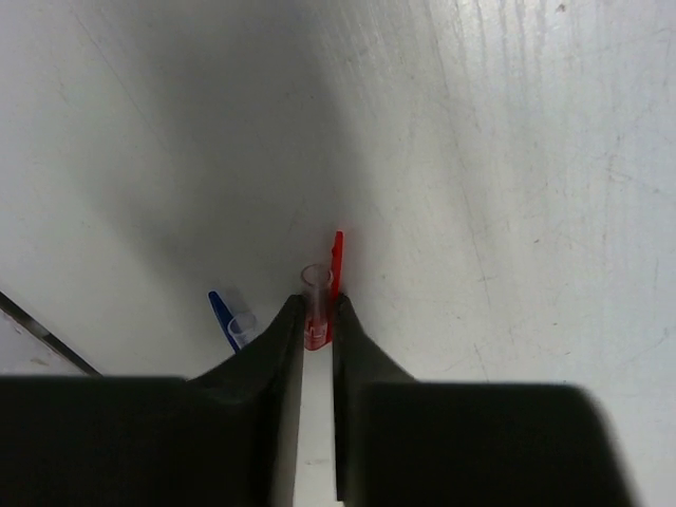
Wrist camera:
d(the point at (571,303), the point at (612,373)) (inches): 1.9
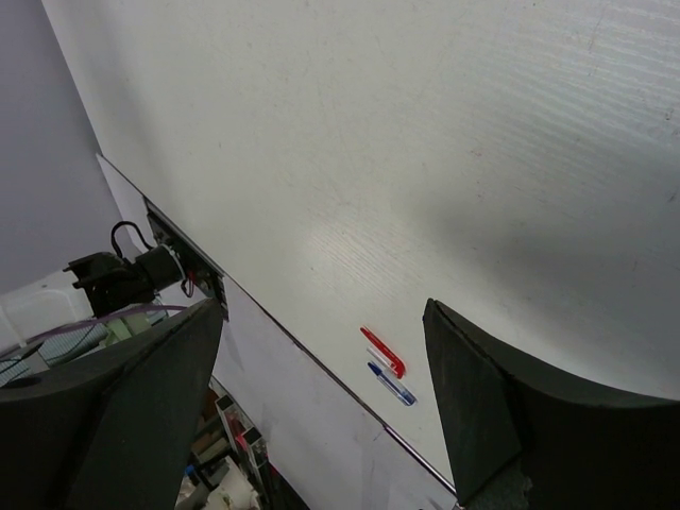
d(the point at (274,106), the point at (91,83)) (inches): 18.1
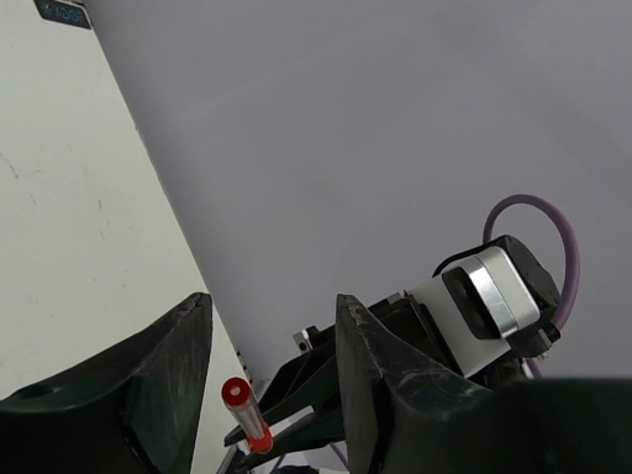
d(the point at (480,46), the point at (331,169)) (inches): 10.9
